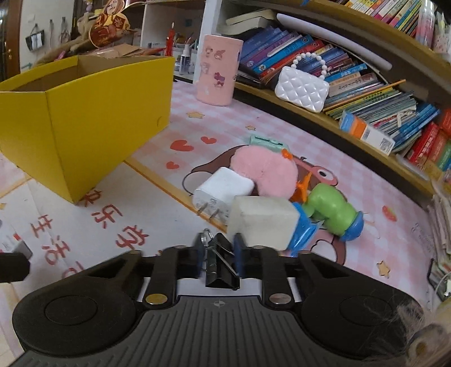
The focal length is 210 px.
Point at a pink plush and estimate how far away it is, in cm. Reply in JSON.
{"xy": [265, 169], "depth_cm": 21.3}
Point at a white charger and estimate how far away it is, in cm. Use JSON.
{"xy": [223, 189], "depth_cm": 19.9}
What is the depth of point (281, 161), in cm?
21.3
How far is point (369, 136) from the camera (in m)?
0.376
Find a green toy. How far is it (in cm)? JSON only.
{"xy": [330, 209], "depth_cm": 19.7}
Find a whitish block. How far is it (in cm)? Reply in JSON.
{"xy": [262, 223], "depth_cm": 14.5}
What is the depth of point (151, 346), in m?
0.037
